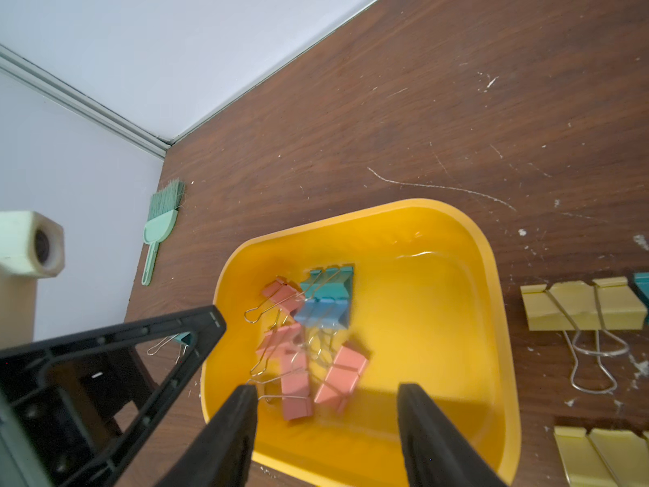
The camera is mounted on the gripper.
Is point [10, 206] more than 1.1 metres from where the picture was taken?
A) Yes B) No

B)

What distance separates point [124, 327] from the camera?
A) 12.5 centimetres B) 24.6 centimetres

A)

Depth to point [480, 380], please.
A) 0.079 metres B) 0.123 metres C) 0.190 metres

C)

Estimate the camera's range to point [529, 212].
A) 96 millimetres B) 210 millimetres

B)

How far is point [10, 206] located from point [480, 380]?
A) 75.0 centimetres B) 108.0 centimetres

A)

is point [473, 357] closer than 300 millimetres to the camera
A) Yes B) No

A)

